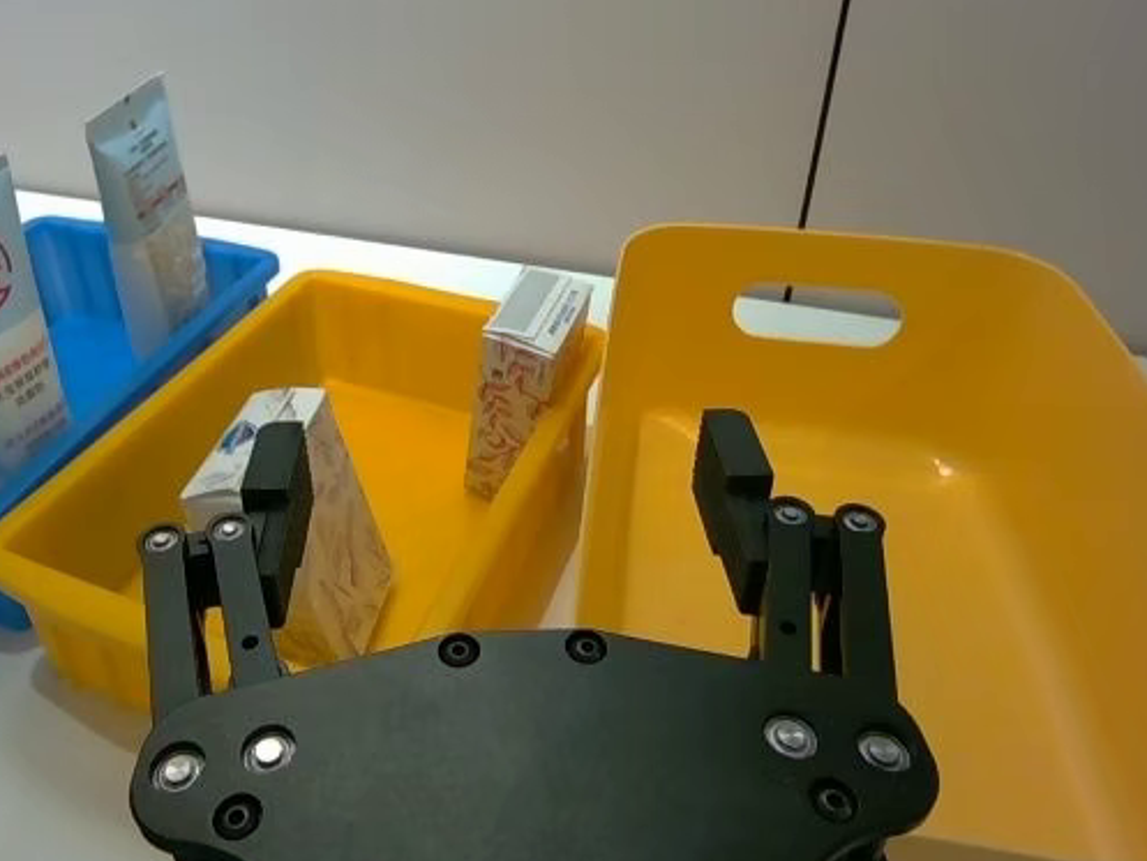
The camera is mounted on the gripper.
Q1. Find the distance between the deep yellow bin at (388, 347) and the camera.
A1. The depth is 19.9 inches.

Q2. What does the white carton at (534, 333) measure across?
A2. Approximately 1.3 inches.

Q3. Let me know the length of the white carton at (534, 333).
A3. 3.9 inches or so.

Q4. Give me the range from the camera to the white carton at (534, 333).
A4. Roughly 15.3 inches.

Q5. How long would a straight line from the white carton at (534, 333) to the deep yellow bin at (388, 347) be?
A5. That's roughly 5.4 inches.

